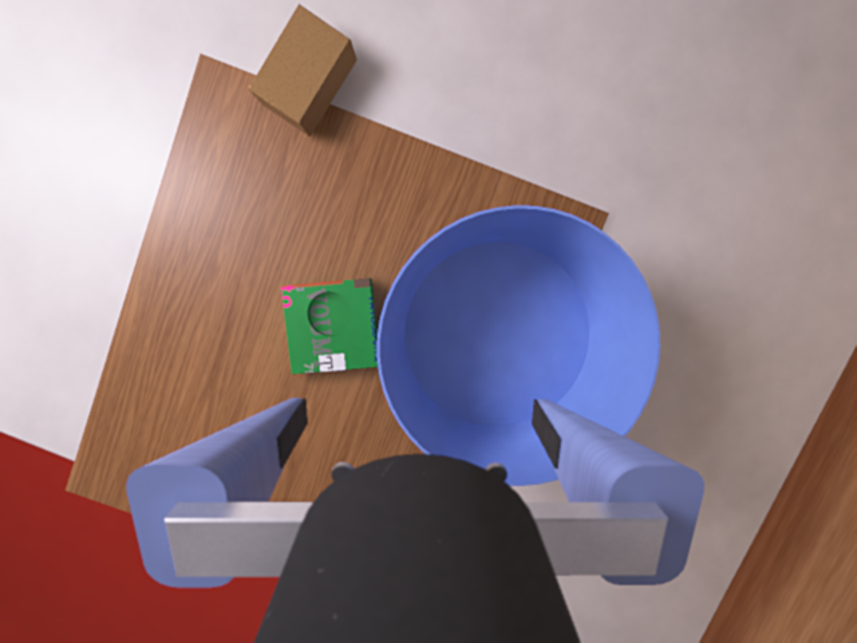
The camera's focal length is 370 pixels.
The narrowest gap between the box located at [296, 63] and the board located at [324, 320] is 11 centimeters.
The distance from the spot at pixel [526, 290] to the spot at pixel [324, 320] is 16 centimeters.
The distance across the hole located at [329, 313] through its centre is 3 centimeters.
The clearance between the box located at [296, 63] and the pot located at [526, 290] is 13 centimeters.
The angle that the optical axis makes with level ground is 85 deg.
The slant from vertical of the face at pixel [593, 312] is 12 deg.
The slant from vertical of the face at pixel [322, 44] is 90 deg.
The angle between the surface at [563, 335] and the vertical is 90 deg.
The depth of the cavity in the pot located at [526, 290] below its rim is 7 centimeters.
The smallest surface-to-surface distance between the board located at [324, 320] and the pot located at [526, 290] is 2 centimeters.
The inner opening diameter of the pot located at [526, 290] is 16 centimeters.
